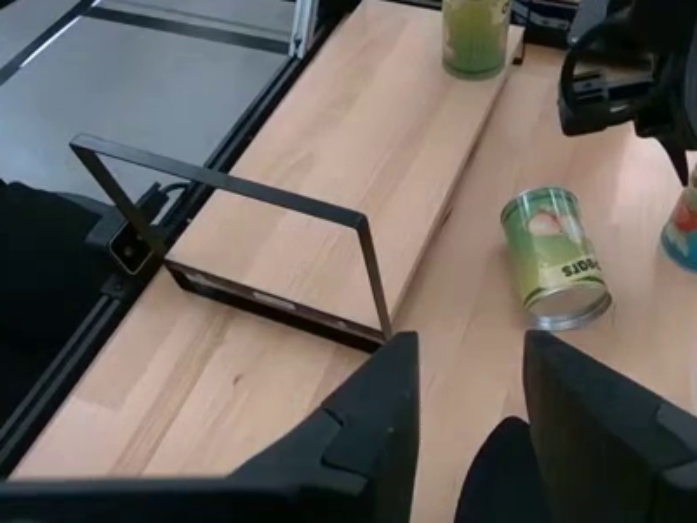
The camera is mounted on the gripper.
Input: Find the depth of pixel column 650, row 127. A rough figure will do.
Output: 35 cm
Input: What is the depth value of pixel column 551, row 82? A rough figure will do.
Output: 61 cm
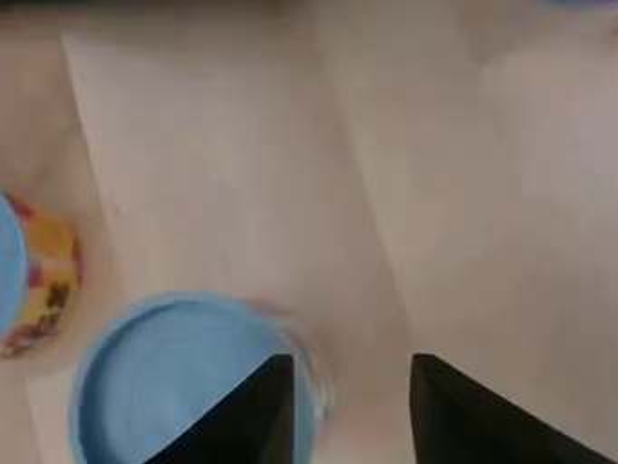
Input: Find the depth of pixel column 102, row 403. A rough figure will do.
Output: 15 cm
Input: What is the depth value of pixel column 540, row 133? A rough figure will do.
Output: 20 cm
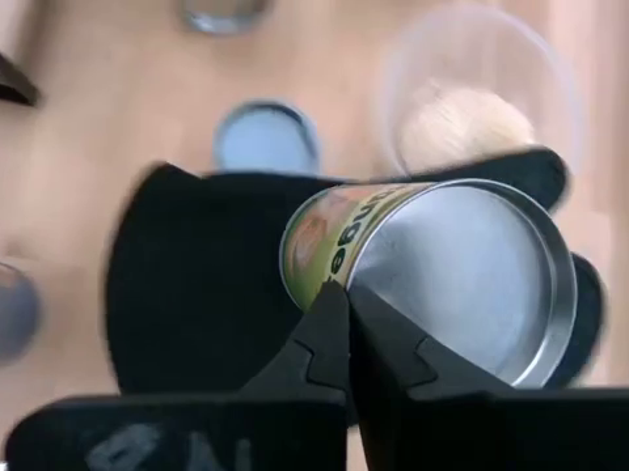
Input: Find the depth of pixel column 558, row 407. A rough figure will do.
Output: 3 cm
Input: What is the depth value of pixel column 54, row 230? A rough figure will do.
Output: 27 cm
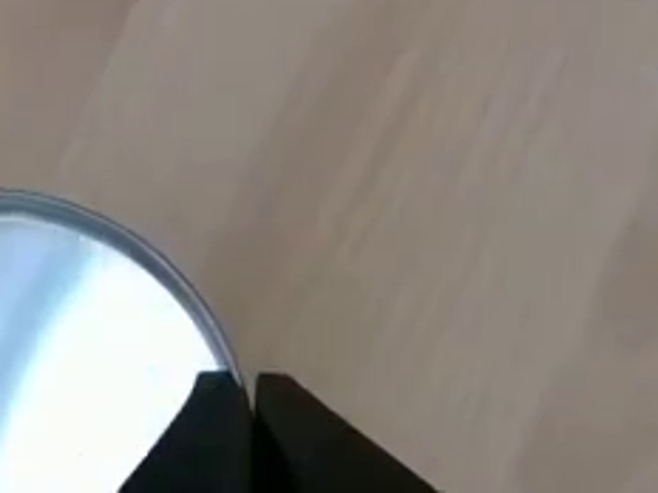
Input: Find the depth of pixel column 367, row 103. A rough figure will do.
Output: 22 cm
Input: What is the depth value of pixel column 32, row 145? A rough figure will do.
Output: 25 cm
